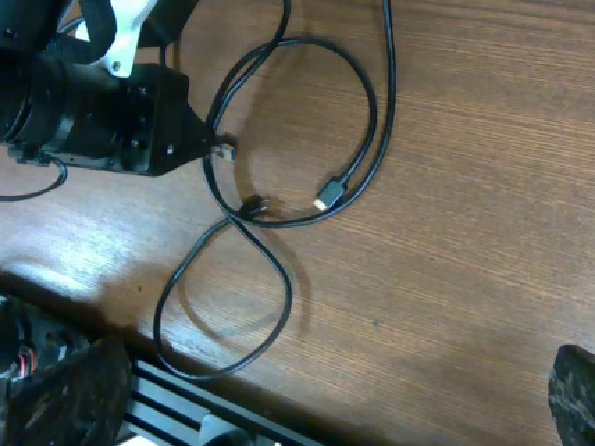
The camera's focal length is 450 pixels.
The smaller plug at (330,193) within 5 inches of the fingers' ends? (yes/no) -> no
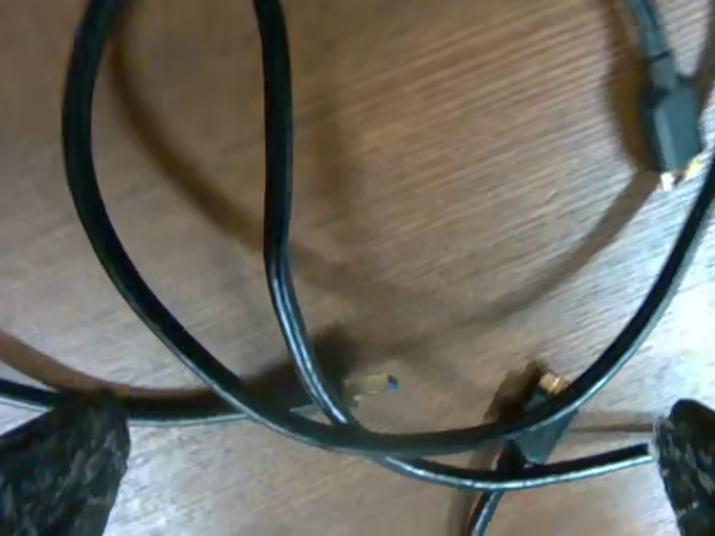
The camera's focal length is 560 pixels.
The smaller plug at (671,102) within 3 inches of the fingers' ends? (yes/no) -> no
